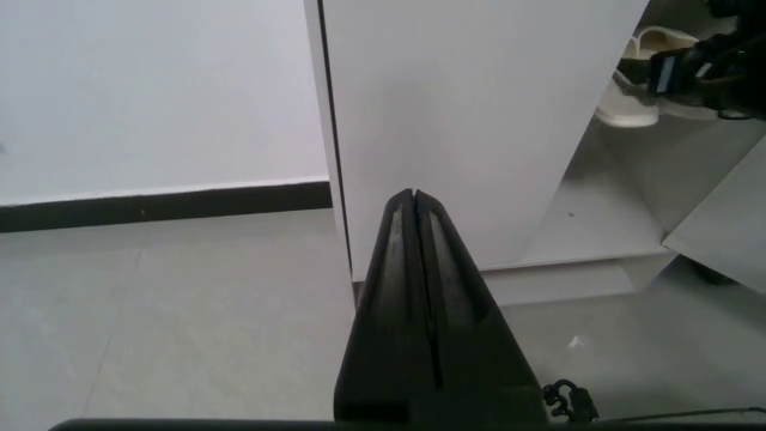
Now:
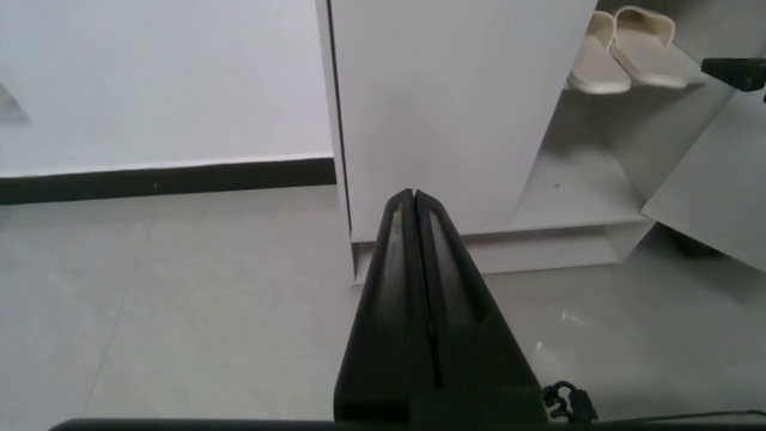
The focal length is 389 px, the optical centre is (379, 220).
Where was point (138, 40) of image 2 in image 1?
[119, 63]
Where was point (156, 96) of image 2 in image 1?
[140, 121]
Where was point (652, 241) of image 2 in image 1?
[674, 272]
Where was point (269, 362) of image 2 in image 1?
[263, 408]
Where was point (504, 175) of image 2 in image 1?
[517, 214]
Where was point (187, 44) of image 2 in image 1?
[172, 68]
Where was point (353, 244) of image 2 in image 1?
[353, 282]
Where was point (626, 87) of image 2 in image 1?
[653, 121]
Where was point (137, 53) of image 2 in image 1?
[118, 77]
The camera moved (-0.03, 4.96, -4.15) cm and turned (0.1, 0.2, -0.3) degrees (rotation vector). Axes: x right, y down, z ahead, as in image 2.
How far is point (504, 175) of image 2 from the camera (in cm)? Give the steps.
Same point in image 1: (517, 214)
Lens distortion: small
Corrected for the turn = (517, 214) rotated by (-0.1, -0.2, 0.3) degrees = (515, 215)
Parallax in y = 215 - 175 = 40 px
Pixels from centre = 215 - 220 = -5 px
Depth = (focal length · move down - pixels from centre · move ahead) / parallax = (389 · 4.96 - (-5) · (-4.15)) / 40 = (1929.44 - 20.75) / 40 = 1908.69 / 40 = 47.7 cm
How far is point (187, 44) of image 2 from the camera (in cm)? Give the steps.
Same point in image 1: (172, 68)
Lens distortion: small
Corrected for the turn = (172, 68) rotated by (-0.1, -0.2, 0.3) degrees = (171, 67)
Parallax in y = 67 - 44 = 23 px
Pixels from centre = 67 - 220 = -153 px
Depth = (focal length · move down - pixels from centre · move ahead) / parallax = (389 · 4.96 - (-153) · (-4.15)) / 23 = (1929.44 - 634.95) / 23 = 1294.49 / 23 = 56.3 cm
